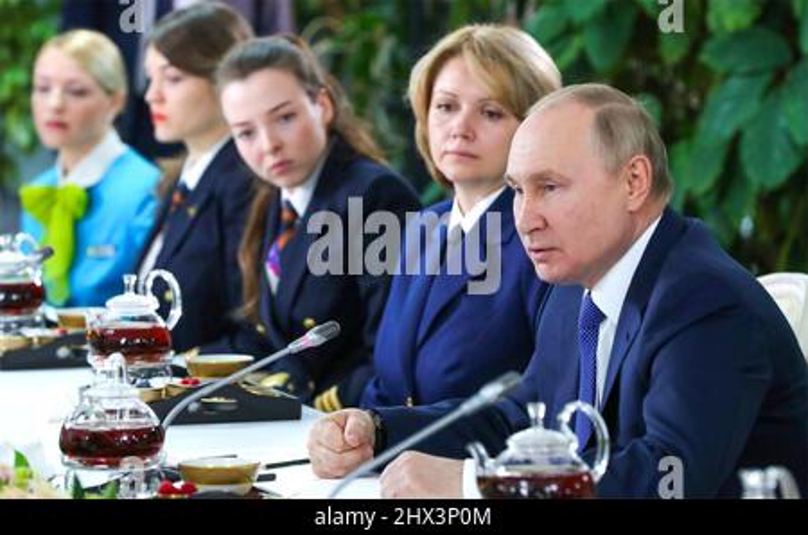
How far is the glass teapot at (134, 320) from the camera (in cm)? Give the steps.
Edges: (133, 274), (133, 384)
True span ≈ 19.1 cm
Span in the image = 384 - 274 = 110 px
Focal length ≈ 3500 px
Distance = focal length * true span / span in the image = 3500 * 19.1 / 110 = 607.7 cm
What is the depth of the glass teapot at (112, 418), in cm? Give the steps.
Edges: (112, 353), (112, 469)
True span ≈ 14.9 cm
Span in the image = 469 - 353 = 116 px
Distance = focal length * true span / span in the image = 3500 * 14.9 / 116 = 449.6 cm
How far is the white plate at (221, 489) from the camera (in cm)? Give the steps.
Edges: (197, 491), (251, 489)
True span ≈ 6.7 cm
Span in the image = sqrt((251 - 197)^2 + (491 - 489)^2) = 54 px
Distance = focal length * true span / span in the image = 3500 * 6.7 / 54 = 434.3 cm
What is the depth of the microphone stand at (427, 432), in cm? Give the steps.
Edges: (327, 494), (522, 377)
True span ≈ 21.6 cm
Span in the image = sqrt((522 - 327)^2 + (494 - 377)^2) = 227 px
Distance = focal length * true span / span in the image = 3500 * 21.6 / 227 = 333.0 cm
